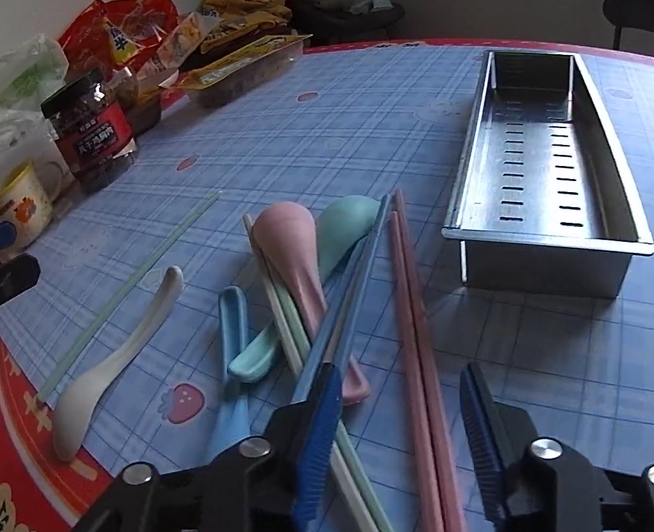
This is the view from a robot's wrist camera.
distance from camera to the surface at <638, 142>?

9.5 in

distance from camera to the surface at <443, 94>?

14.5 in

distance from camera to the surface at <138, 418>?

7.8 in

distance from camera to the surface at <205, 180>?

14.4 in

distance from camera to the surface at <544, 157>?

10.1 in

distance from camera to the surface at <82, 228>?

15.4 in

